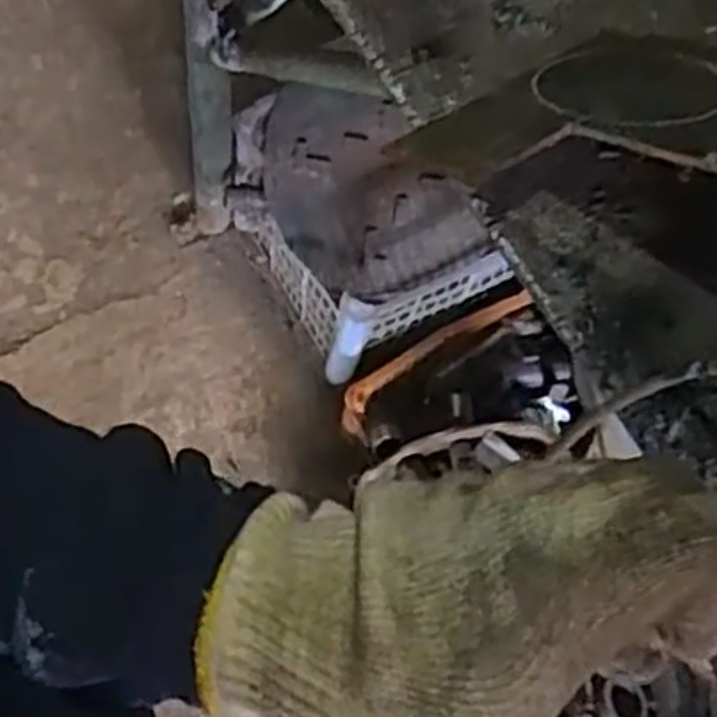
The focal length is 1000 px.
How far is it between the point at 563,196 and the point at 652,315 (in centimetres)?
6.8

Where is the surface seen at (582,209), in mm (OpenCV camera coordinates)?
(103, -71, 480)

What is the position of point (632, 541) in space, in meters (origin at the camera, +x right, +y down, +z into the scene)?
(0.066, 0.045, 0.259)

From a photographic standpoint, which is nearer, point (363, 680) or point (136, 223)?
point (363, 680)

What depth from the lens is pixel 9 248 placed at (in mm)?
1367

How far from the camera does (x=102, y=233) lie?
1.423 metres

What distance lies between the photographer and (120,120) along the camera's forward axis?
149.5cm

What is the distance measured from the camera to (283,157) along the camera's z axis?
1.202 m

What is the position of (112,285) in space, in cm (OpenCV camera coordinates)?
(-35.0, -10.4, 137.5)

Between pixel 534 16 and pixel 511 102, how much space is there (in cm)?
10.0

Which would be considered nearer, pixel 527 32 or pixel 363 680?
pixel 363 680

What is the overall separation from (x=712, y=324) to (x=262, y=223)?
2.739 feet

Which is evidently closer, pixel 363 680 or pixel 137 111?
pixel 363 680

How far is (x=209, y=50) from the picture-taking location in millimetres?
951

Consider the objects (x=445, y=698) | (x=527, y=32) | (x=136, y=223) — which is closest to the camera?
(x=445, y=698)

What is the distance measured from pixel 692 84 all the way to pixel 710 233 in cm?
6.7

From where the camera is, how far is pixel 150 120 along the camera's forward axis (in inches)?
58.53

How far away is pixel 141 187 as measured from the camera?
143.0 cm

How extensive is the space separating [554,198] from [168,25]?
1.259 m

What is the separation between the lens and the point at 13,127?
4.680 feet

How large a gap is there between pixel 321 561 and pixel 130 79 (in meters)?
1.383

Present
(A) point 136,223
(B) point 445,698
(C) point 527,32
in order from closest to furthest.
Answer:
1. (B) point 445,698
2. (C) point 527,32
3. (A) point 136,223

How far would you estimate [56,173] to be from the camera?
1.432 meters
